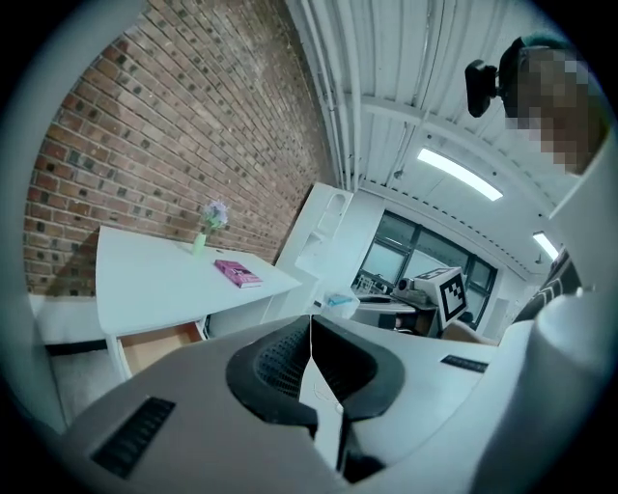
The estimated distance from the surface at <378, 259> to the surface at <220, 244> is 3.19 metres.
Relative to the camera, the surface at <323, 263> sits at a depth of 3.04 metres.
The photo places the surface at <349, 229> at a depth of 3.09 metres.
